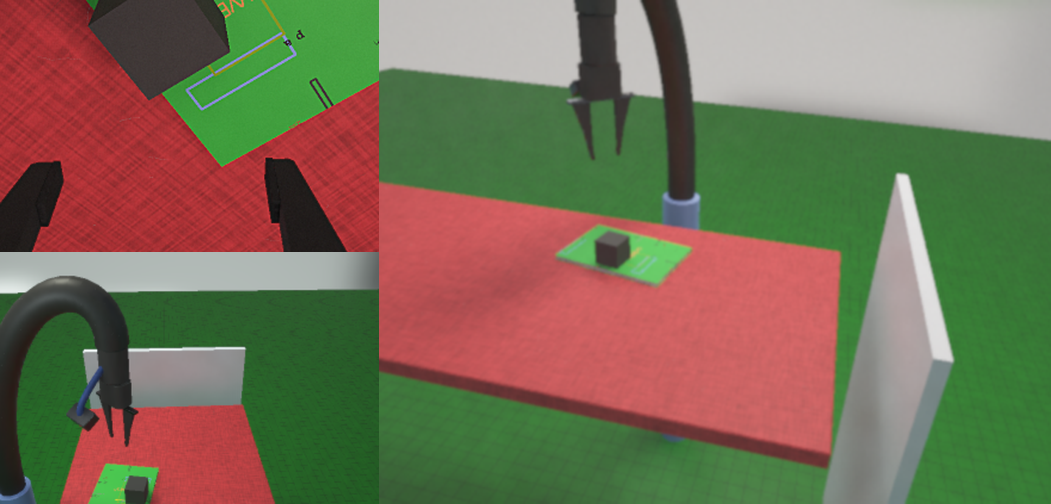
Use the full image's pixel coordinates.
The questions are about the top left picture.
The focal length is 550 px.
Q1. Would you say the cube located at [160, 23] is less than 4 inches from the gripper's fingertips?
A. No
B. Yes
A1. A. No

